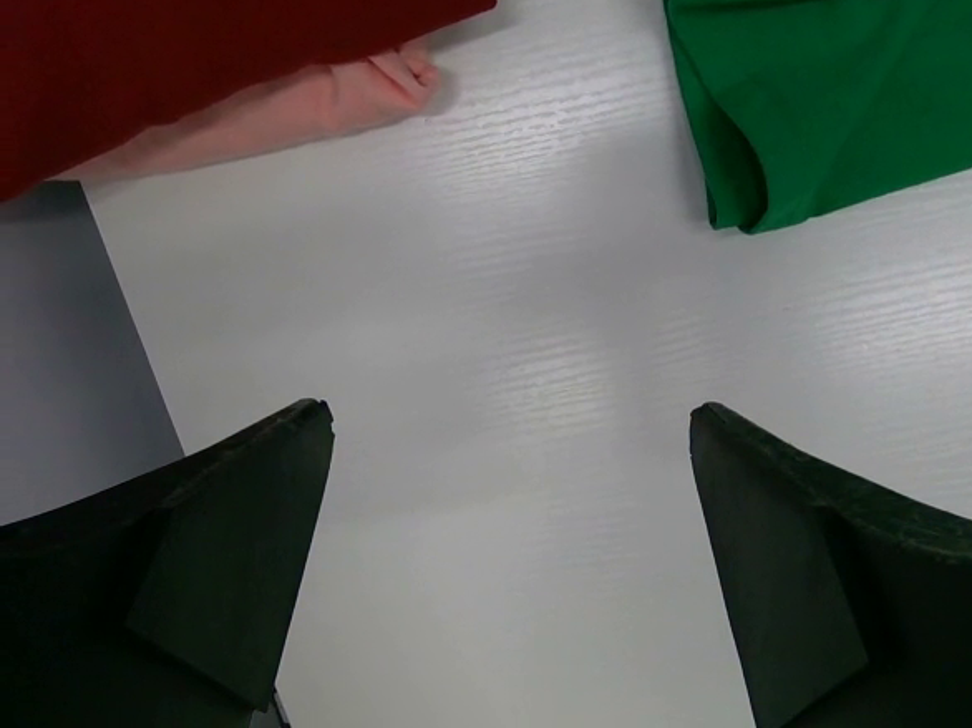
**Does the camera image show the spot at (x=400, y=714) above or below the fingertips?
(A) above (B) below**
B

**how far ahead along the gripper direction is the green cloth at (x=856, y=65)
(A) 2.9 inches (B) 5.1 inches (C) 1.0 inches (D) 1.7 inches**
B

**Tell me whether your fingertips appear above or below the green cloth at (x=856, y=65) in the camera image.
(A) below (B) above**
A

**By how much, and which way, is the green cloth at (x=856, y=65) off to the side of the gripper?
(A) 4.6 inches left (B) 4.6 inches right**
B

